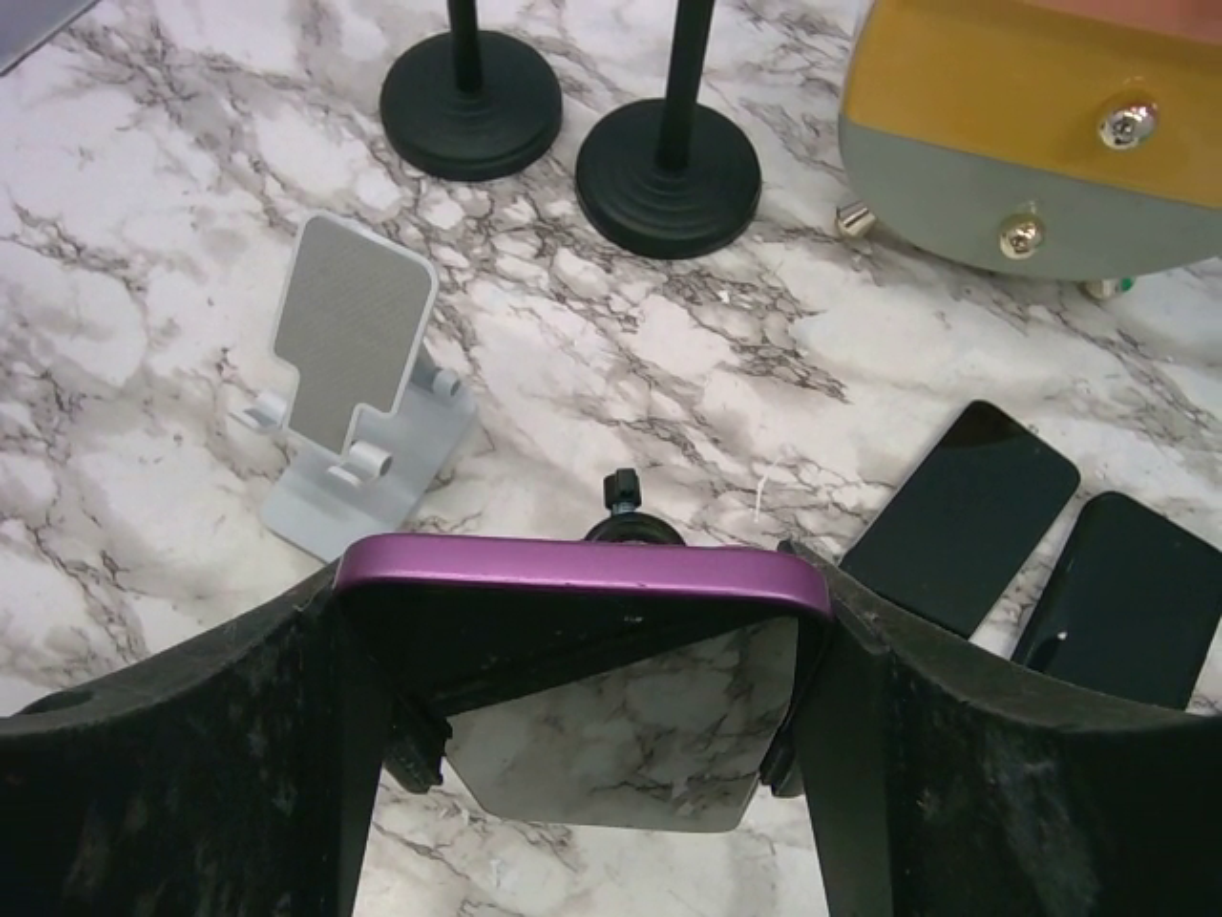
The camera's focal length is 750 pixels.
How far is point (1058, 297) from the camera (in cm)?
44.1
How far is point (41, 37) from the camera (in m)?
0.482
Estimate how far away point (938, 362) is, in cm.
42.1
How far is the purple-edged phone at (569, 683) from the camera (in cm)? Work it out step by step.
Physical size ≈ 6.7 cm
Edges: (395, 676), (790, 692)
Size in the image = √((790 − 395)² + (692 − 676)²) = 395 px
Depth = focal length × physical size ÷ size in the image = 750 × 6.7 ÷ 395 = 12.7 cm
